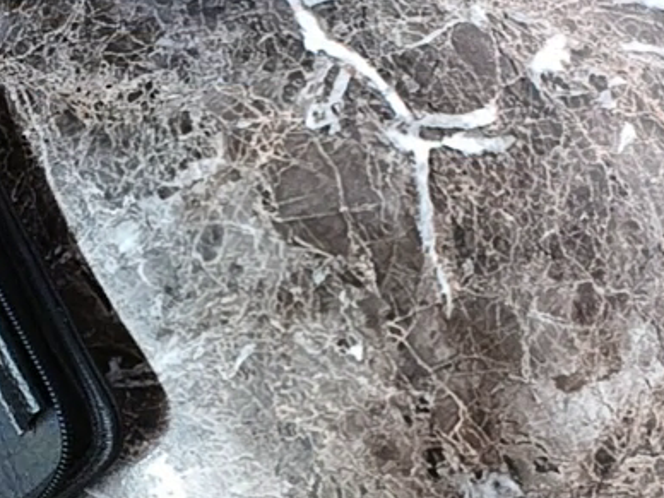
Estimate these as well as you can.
Q1. Less than 70 millimetres from the camera: is that where pixel (358, 225) is?
A1. No.

Q2. How far is pixel (296, 124) away from pixel (358, 225) in mm? Leave out the unit.
A2. 35

Q3. Pixel (611, 425) further away than pixel (144, 249)?
A3. No.

Q4. Between pixel (296, 124) and pixel (62, 426), what's closest to the camera?
A4. pixel (62, 426)

Q5. Estimate the true distance between pixel (62, 426) and pixel (144, 249). In mm, please. Leave out the unit.
A5. 58

Q6. Report the point-to-point distance between pixel (658, 83) and pixel (524, 308). In mm, please. Leave out the unit.
A6. 78

Q7. the depth at pixel (524, 308) in mm? Leave out the unit.
A7. 147

Q8. Is pixel (658, 83) less than 70 millimetres out from the lens?
A8. No.

